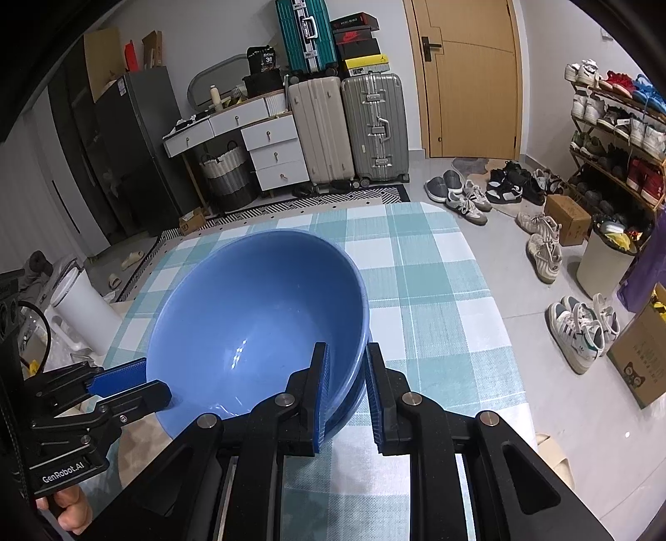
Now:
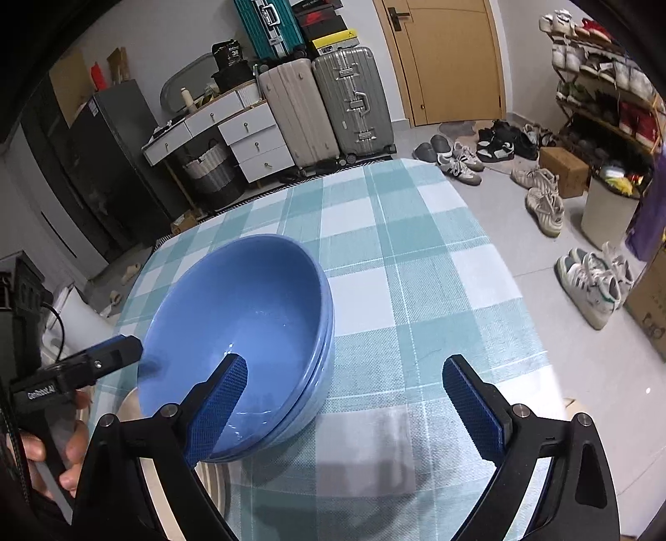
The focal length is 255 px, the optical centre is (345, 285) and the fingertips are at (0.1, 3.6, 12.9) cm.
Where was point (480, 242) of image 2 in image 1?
[483, 294]
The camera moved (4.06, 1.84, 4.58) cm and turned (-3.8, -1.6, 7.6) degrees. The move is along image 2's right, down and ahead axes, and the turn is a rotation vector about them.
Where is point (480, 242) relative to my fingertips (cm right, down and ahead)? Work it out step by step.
In image 1: (483, 294)
Lens distortion: too large to triangulate
Depth ≈ 28.3 cm
Right of the camera ≈ 16.9 cm
Down from the camera ≈ -5.4 cm
From the fingertips = (right, down, depth) - fingertips = (16.9, -5.4, 28.3) - (0.1, 3.6, 12.9) = (16.8, -9.0, 15.4) cm
Is that point where the fingertips would close? no
